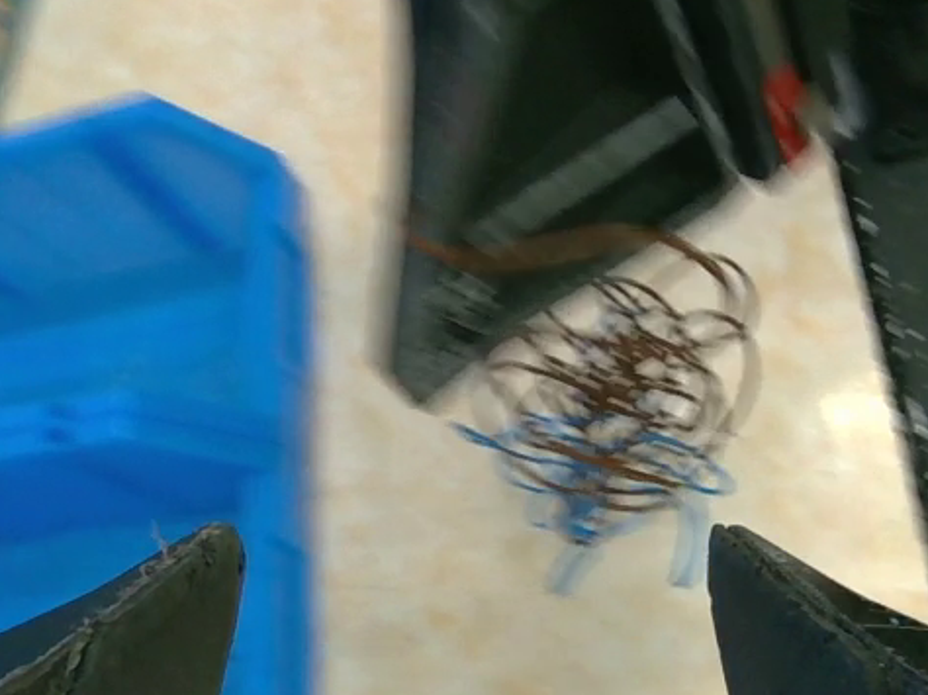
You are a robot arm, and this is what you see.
The scene depth at the blue bin at pixel [92, 353] is 47.8 cm.
To reach the blue bin at pixel [92, 353], the hand has to go left.
